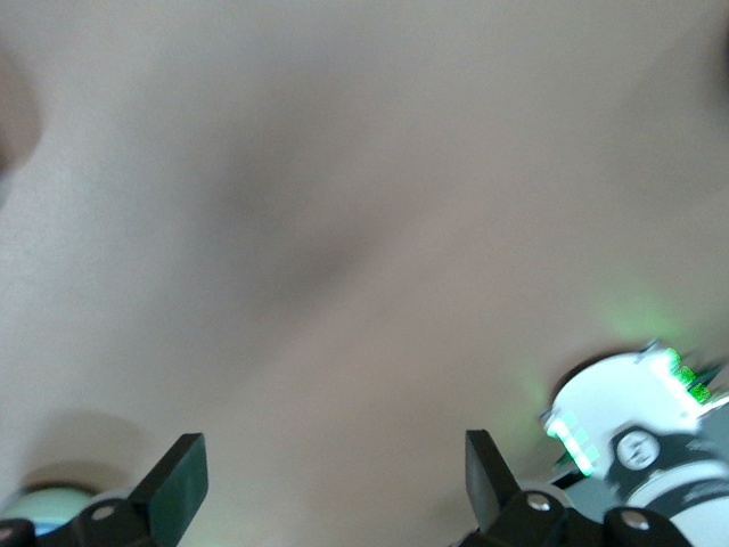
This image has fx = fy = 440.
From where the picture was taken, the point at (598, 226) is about 43.5 cm away.
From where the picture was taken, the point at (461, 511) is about 77.5 cm away.
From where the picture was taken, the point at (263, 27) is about 29.2 cm away.
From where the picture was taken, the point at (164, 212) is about 36.2 cm away.
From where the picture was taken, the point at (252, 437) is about 55.9 cm away.
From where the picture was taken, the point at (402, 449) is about 62.3 cm away.
